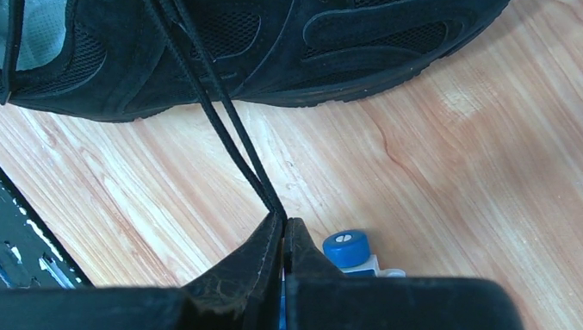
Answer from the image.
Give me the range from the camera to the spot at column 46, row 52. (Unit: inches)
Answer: 7.3 inches
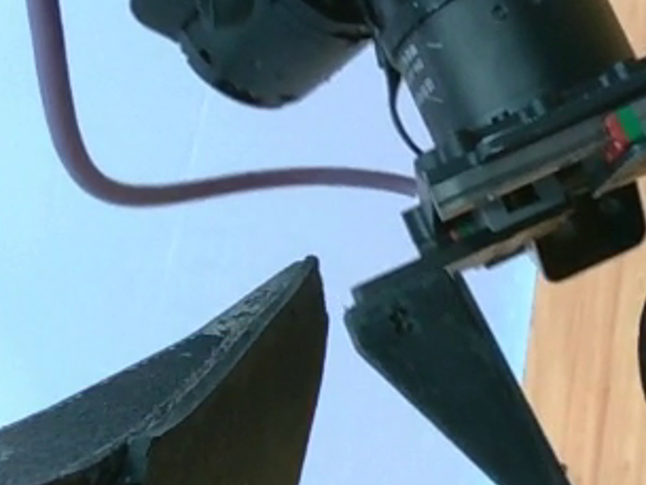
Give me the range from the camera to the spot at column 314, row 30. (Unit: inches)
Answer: 10.3 inches
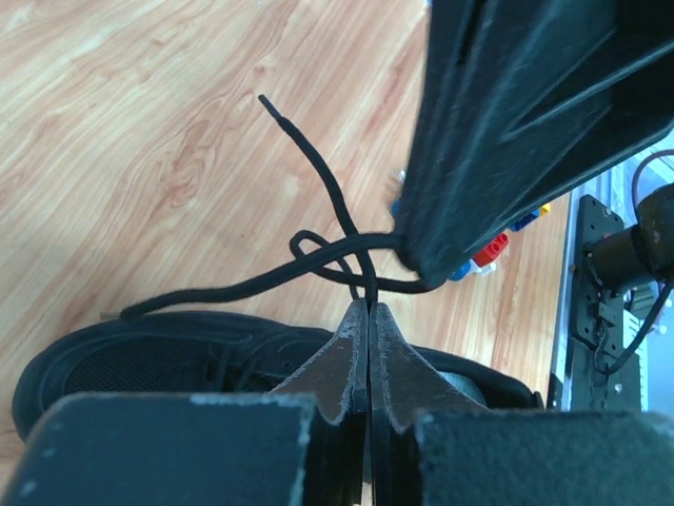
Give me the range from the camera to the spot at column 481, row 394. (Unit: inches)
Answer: 10.7 inches
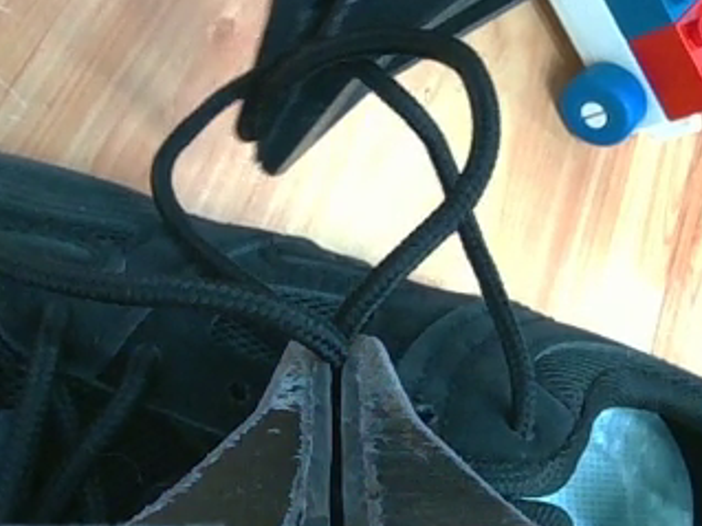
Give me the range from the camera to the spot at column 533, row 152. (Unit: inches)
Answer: 12.6 inches
